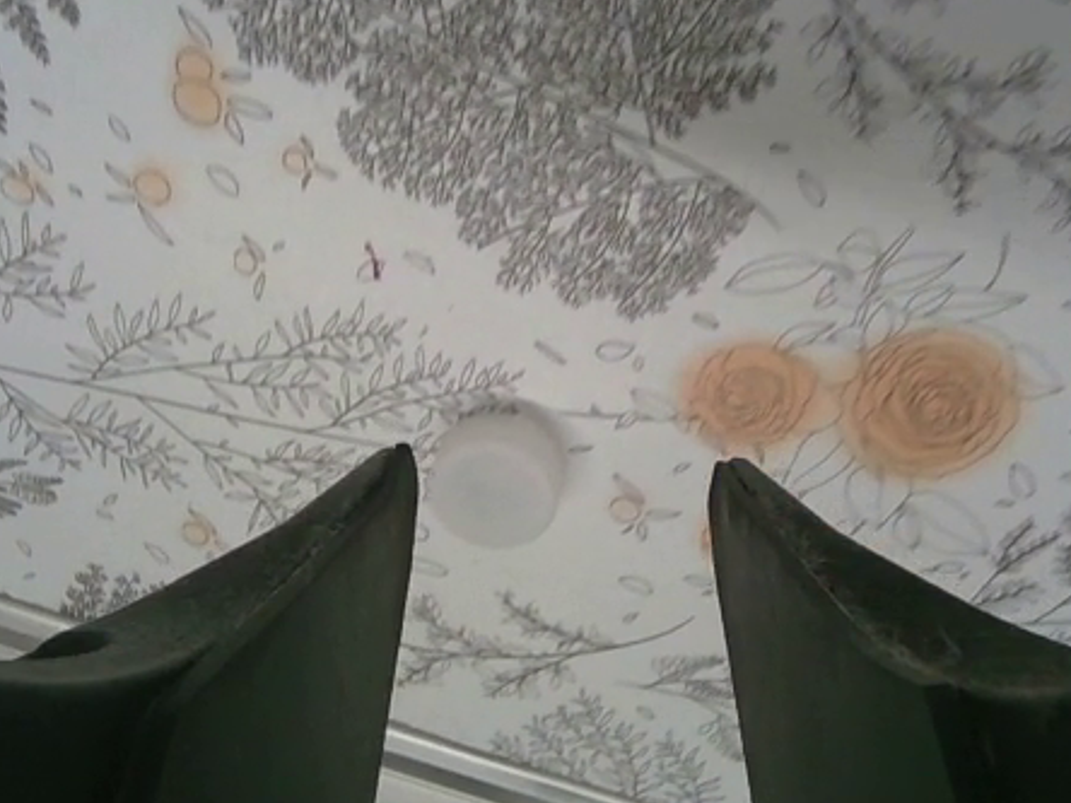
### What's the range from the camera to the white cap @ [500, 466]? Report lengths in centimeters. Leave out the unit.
23.0

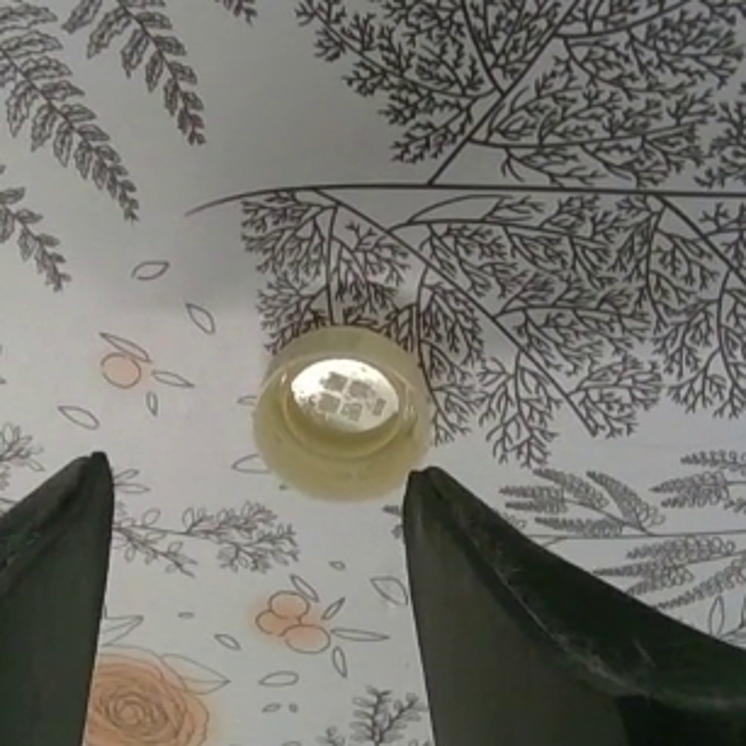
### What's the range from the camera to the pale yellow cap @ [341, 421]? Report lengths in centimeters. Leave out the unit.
16.8

